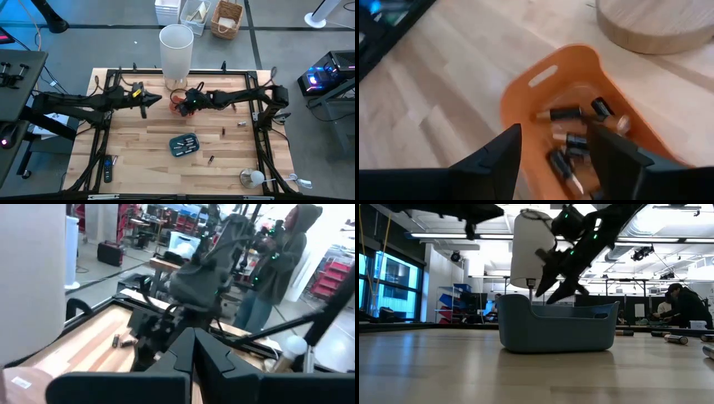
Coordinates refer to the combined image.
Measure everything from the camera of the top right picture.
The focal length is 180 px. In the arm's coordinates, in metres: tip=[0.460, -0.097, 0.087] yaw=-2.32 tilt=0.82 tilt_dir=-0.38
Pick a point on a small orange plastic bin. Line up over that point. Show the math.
Small orange plastic bin: at (581, 138)
Spot straight below the gripper: (577, 147)
Error right in the picture ≈ 0.005 m
Error up in the picture ≈ 0.008 m
Picture right, in the arm's axes = (cos(yaw), sin(yaw)) = (cos(-2.32), sin(-2.32)) = (-0.681, -0.732)
Picture up, in the arm's axes = (-sin(yaw), cos(yaw)) = (0.732, -0.681)
Move = error right × picture right + error up × picture up = 0.005 × (-0.681, -0.732) + 0.008 × (0.732, -0.681) = (0.002, -0.009) m
New position = tip + move = (0.460, -0.097) + (0.002, -0.009) = (0.462, -0.106) m
Length of the move = √(0.002² + (-0.009)²) = 0.009 m
Lined up already (within 0.02 m)? 0.009 < 0.02, so yes
